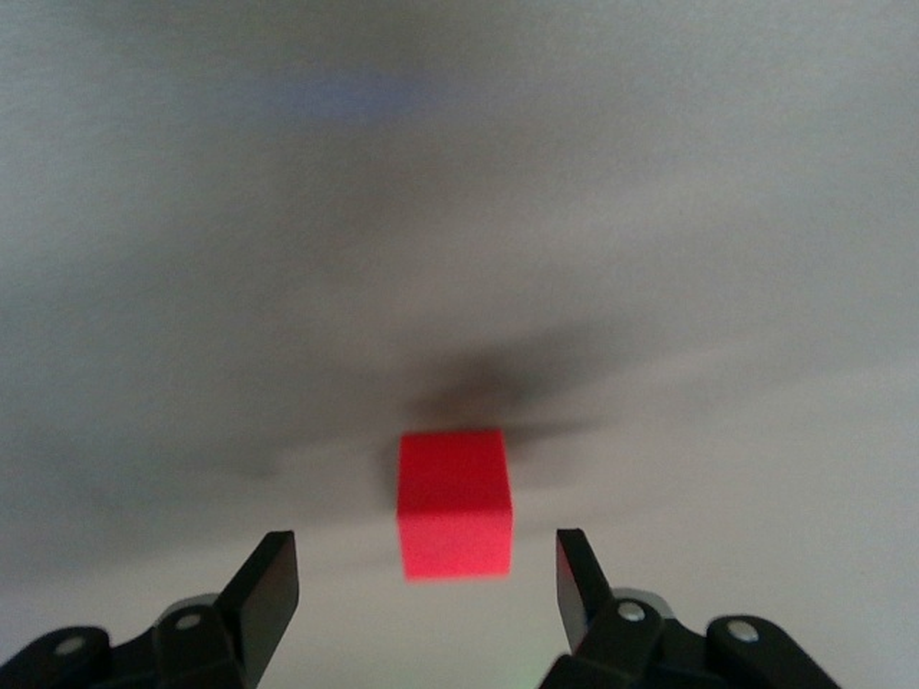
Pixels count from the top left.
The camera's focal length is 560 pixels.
What's the planar correction from the current tool axis to the red cube?
Translate 0.3 inches right and 0.5 inches up.
Can you tell how far the red cube is from the camera?
Around 6.5 inches.
